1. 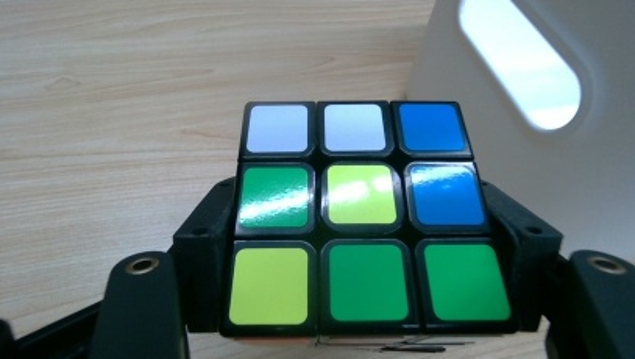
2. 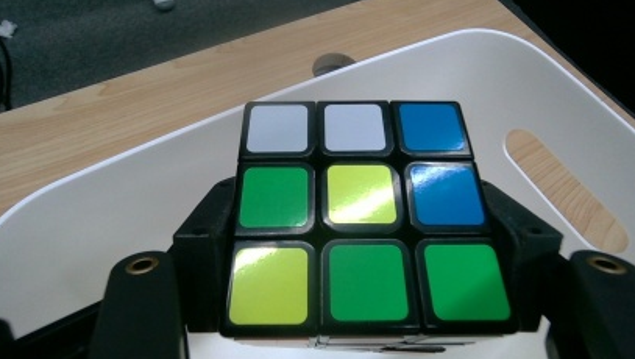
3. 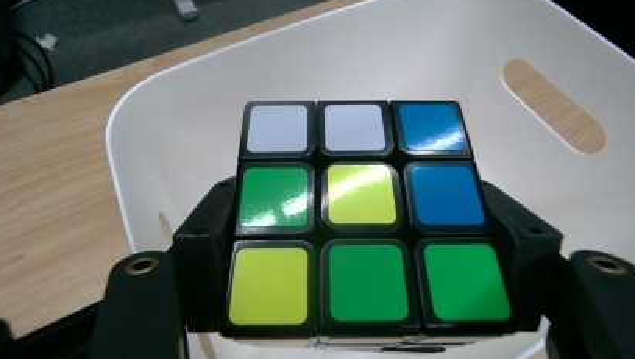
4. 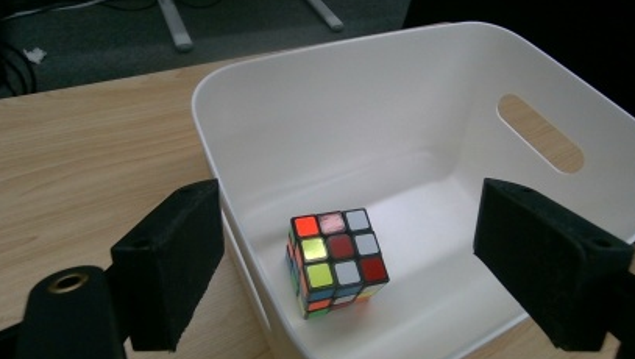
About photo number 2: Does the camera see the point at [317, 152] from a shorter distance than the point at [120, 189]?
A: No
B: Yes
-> B
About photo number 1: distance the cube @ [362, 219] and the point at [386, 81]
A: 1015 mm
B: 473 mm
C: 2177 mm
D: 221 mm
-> D
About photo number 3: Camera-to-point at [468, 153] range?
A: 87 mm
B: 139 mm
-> A
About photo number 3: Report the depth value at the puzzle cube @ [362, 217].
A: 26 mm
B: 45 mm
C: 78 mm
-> C
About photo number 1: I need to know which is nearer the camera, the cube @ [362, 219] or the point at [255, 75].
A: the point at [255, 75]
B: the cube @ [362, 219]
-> B
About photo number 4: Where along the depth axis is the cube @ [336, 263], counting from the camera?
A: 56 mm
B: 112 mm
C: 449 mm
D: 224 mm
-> D
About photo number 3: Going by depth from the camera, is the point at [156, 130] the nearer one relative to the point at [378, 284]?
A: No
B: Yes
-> A
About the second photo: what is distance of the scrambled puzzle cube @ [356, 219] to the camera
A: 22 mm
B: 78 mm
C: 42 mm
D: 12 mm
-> B
